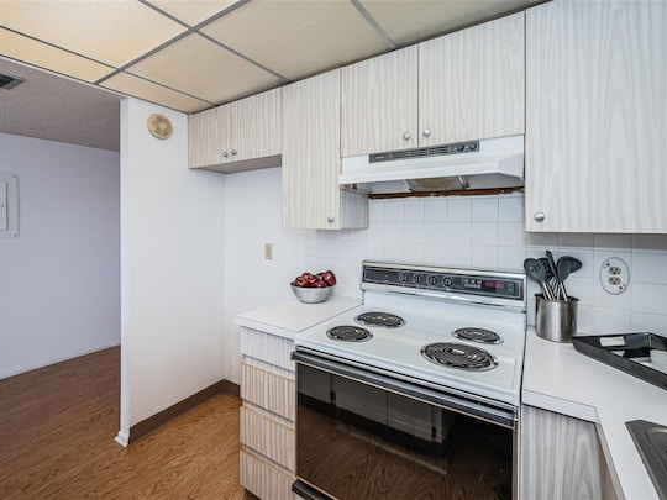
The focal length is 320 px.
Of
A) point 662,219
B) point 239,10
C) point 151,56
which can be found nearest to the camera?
point 662,219

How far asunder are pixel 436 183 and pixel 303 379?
1.05 meters

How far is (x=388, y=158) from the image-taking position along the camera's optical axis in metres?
1.46

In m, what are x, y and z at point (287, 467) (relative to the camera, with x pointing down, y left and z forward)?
(0.97, 0.21, 1.44)

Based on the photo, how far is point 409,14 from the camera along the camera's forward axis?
1.23 meters

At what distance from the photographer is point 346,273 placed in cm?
198

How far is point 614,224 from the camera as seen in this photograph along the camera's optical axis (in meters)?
1.04

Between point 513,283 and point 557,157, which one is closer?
point 557,157

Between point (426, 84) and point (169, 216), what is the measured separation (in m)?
1.83

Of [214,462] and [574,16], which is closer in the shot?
[574,16]

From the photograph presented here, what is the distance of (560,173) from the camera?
1109 mm

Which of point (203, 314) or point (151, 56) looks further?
point (203, 314)

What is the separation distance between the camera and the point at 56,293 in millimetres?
3274

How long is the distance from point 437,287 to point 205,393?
2.02 metres

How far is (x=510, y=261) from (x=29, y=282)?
159 inches

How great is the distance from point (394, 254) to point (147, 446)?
6.34ft

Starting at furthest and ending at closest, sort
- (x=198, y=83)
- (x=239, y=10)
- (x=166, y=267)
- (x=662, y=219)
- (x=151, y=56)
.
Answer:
(x=166, y=267)
(x=198, y=83)
(x=151, y=56)
(x=239, y=10)
(x=662, y=219)

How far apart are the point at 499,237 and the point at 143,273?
82.9 inches

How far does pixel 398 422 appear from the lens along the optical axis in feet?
3.58

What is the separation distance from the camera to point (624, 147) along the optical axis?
1.01 m

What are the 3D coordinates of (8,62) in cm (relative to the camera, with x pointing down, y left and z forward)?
(-90, 156, 156)

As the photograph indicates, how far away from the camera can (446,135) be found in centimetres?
130

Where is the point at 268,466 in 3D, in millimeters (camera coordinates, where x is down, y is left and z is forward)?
(1013, 303, 1520)
